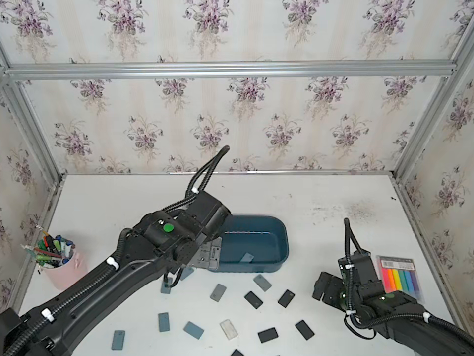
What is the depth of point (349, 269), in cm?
68.9
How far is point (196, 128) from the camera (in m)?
1.14
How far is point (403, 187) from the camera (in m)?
1.25
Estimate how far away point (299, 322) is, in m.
0.89
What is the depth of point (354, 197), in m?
1.16
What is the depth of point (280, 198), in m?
1.16
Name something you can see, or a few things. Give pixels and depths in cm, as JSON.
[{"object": "grey eraser", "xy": [219, 290], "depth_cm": 95.0}, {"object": "grey-blue eraser", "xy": [194, 331], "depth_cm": 88.1}, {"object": "grey eraser by box", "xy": [262, 283], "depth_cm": 96.4}, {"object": "white eraser", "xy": [226, 326], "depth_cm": 88.5}]
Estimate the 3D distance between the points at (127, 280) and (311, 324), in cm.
56.5
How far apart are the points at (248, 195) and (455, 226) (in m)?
0.59
